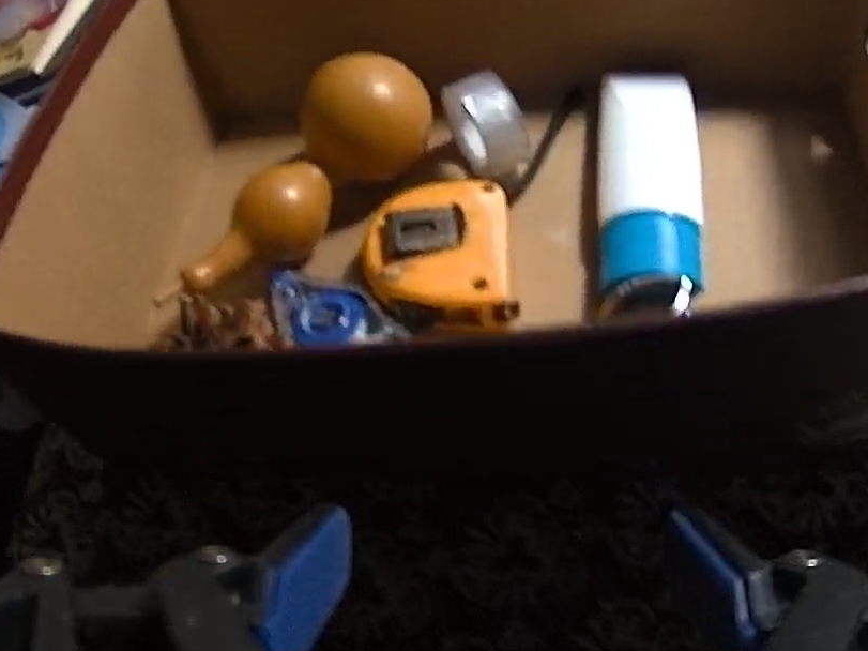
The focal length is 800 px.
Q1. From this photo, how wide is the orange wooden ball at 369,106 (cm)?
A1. approx. 6 cm

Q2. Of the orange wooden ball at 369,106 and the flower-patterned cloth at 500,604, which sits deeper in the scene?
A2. the orange wooden ball

